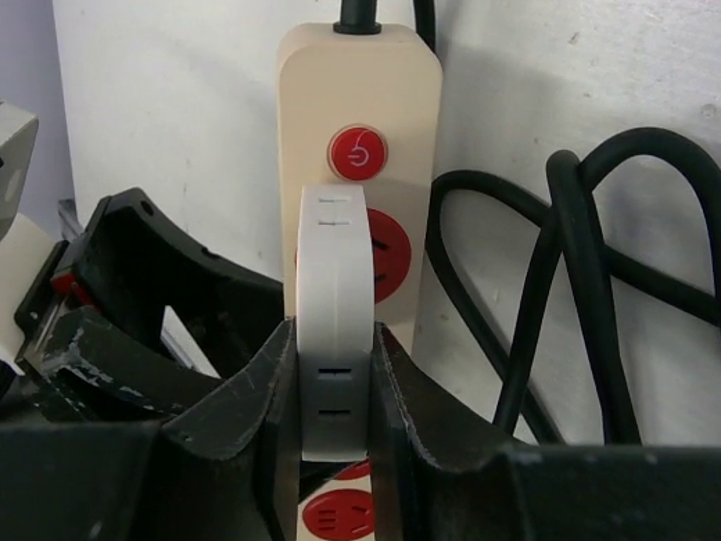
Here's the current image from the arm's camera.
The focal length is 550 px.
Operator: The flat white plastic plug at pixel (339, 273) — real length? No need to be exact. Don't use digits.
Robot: Three inches
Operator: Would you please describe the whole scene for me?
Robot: A gripper with dark jaws is holding a white plastic object above a cream power strip with red sockets and a red button. The strip lies on a pale, slightly marked surface, with a black cable looped to the right. On the left there is some black equipment with scuffed edges, partly out of view.
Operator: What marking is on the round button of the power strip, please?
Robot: The button is marked with a pale power symbol, a broken circle with a short line.
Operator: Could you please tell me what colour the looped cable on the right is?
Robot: The looped cable on the right is black.
